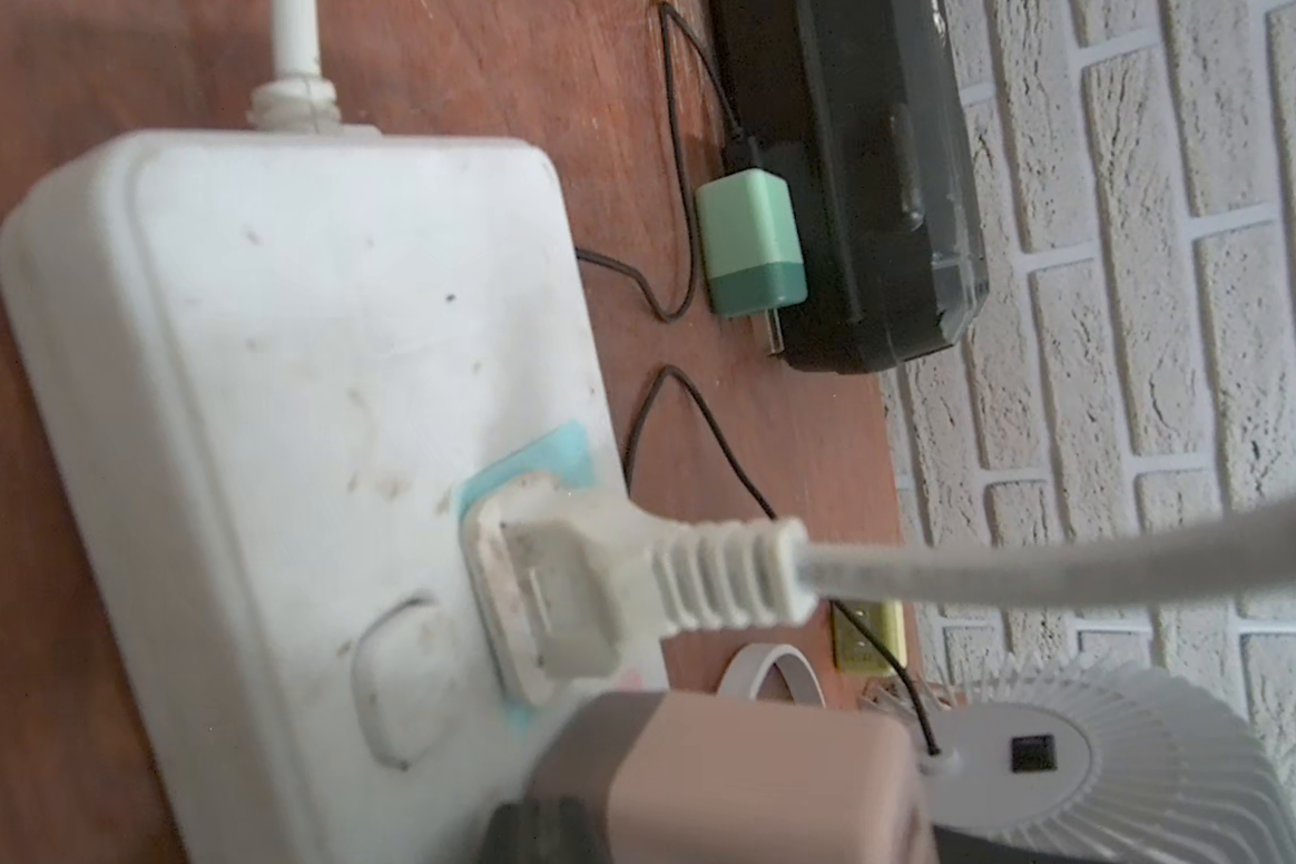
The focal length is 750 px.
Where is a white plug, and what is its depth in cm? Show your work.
Location: (592, 577)
Opposite edges: (481, 606), (748, 522)
Span in pixels = √((748 − 481)² + (606 − 522)²) = 280 px
Physical span ≈ 3.5 cm
Depth = focal length × physical span / span in pixels = 750 × 3.5 / 280 = 9.4 cm
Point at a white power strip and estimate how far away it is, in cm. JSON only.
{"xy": [303, 316], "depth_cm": 8.2}
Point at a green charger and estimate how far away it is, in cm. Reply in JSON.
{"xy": [748, 219], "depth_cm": 25.9}
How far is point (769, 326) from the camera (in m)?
0.30
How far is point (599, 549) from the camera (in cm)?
9.5
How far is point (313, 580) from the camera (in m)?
0.08
